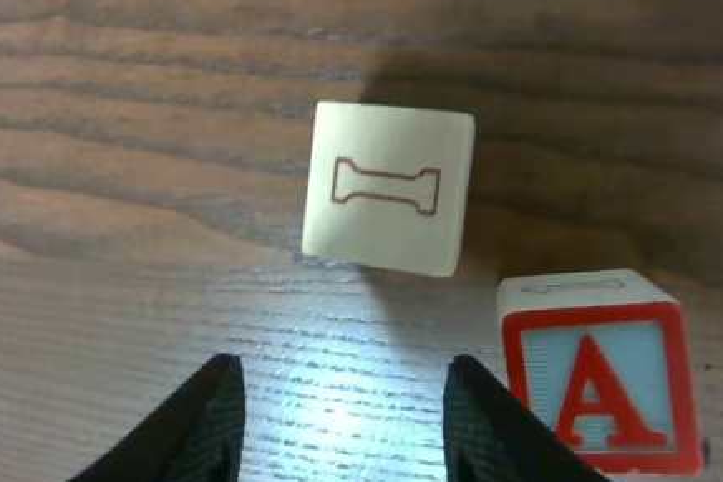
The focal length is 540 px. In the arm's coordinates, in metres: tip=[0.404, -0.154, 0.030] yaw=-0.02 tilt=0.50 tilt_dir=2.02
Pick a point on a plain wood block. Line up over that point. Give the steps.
Plain wood block: at (392, 151)
Going straight down, the gripper lands at: (372, 327)
Gap right in the picture ≈ 0.009 m
Gap up in the picture ≈ 0.041 m
Picture right, in the arm's axes = (cos(yaw), sin(yaw)) = (cos(-0.02), sin(-0.02)) = (1.000, -0.020)
Picture up, in the arm's axes = (-sin(yaw), cos(yaw)) = (0.020, 1.000)
Move = gap right × picture right + gap up × picture up = 0.009 × (1.000, -0.020) + 0.041 × (0.020, 1.000) = (0.010, 0.041) m
New position = tip + move = (0.404, -0.154) + (0.010, 0.041) = (0.414, -0.113) m
Distance to move = √(0.010² + 0.041²) = 0.042 m
Lined up already (within 0.02 m)? 0.042 ≥ 0.02, so no
